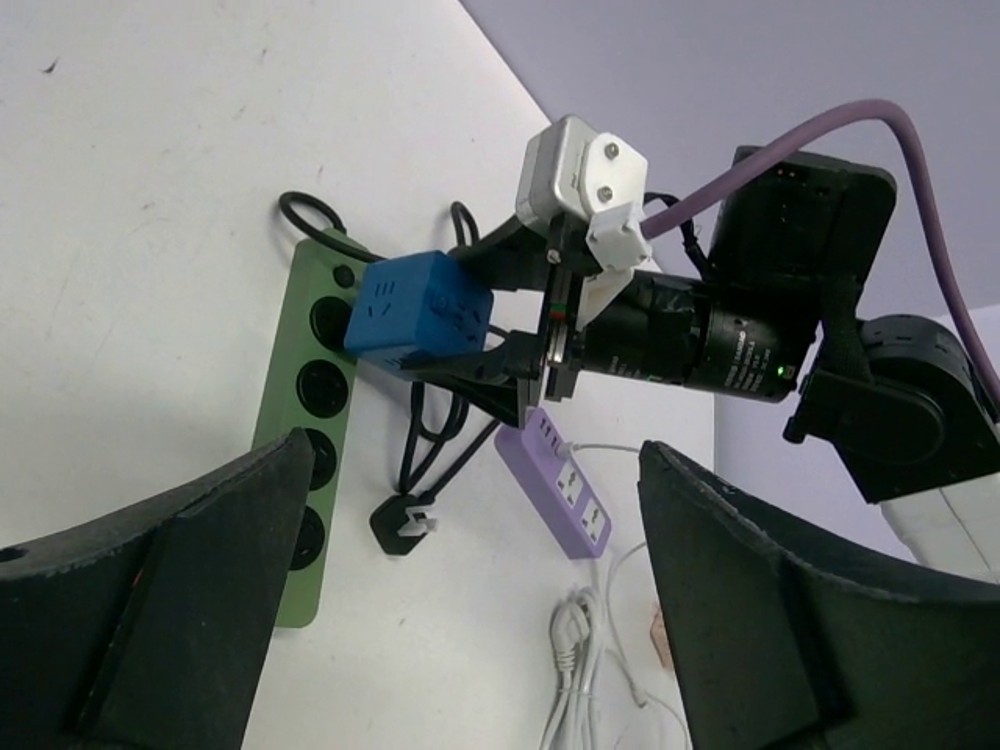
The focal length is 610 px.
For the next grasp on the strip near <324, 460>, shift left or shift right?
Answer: Left.
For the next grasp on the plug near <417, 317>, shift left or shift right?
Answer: Left.
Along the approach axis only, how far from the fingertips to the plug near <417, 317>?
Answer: About 15.5 centimetres.
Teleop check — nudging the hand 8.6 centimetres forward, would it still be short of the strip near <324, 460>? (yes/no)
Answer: Yes.
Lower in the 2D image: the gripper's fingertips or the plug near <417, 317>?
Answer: The gripper's fingertips.
